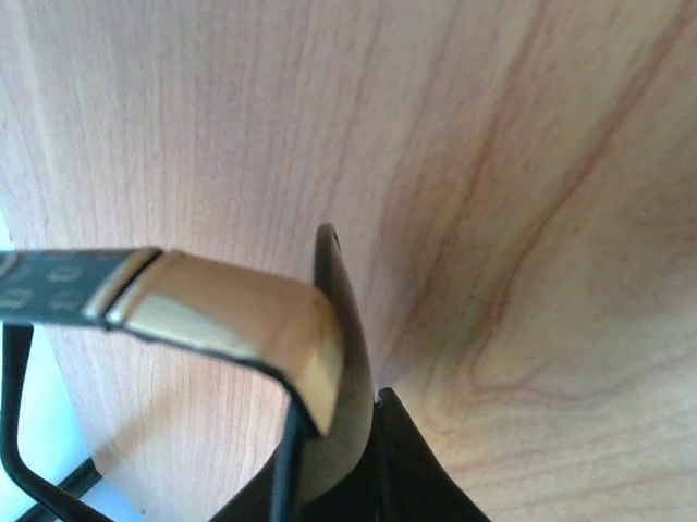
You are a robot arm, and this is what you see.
What's the depth to the spot at <394, 357>? [cm]
Answer:
9.4
How far into the scene is the spot at <538, 455>, counting from the camera? [cm]
Answer:
8.5
From where this photo was taken, how far away is the spot at <151, 97>? [cm]
Answer:
9.6
depth from camera for the spot at <378, 243>
[cm]
Answer:
8.0
Please report the distance between the lens and the spot at <215, 421>. [cm]
Answer:
18.7
Quick one: depth of the spot at <487, 291>? [cm]
Answer:
7.2
If you measured straight from the spot at <316, 171> to the spot at <394, 357> with a ruler, what would you get? [cm]
Answer:
4.4
